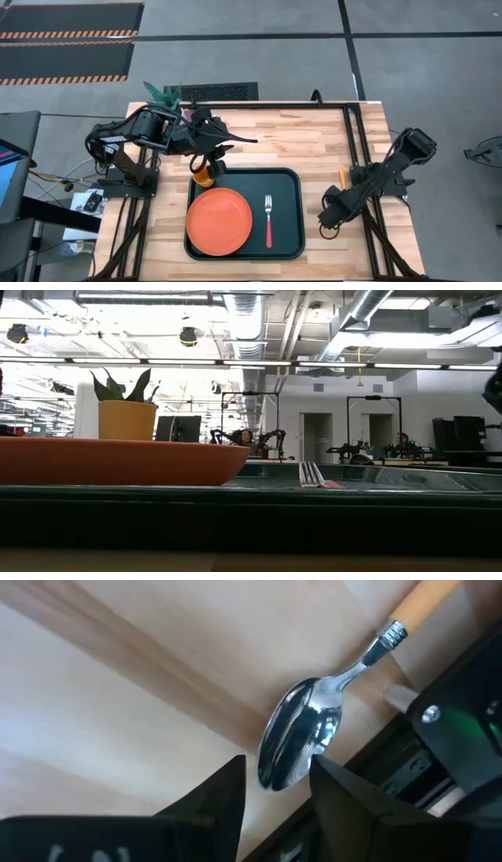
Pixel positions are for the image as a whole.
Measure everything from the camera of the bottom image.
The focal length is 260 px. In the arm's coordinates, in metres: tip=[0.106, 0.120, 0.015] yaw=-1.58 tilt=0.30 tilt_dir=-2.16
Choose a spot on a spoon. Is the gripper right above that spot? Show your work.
Spoon: at (302, 737)
Spot straight below the gripper: (269, 747)
Offset right in the image ≈ 0.016 m
Offset up in the image ≈ 0.003 m
Image right, in the arm's axes = (cos(yaw), sin(yaw)) = (cos(-1.58), sin(-1.58)) = (-0.009, -1.000)
Image up, in the arm's axes = (-sin(yaw), cos(yaw)) = (1.000, -0.009)
Move = offset right × image right + offset up × image up = 0.016 × (-0.009, -1.000) + 0.003 × (1.000, -0.009) = (0.003, -0.016) m
Target = tip + move = (0.106, 0.120) + (0.003, -0.016) = (0.109, 0.104) m
Length of the move = √(0.003² + (-0.016)²) = 0.016 m
Lined up (within 0.02 m)? 0.016 < 0.02, so yes
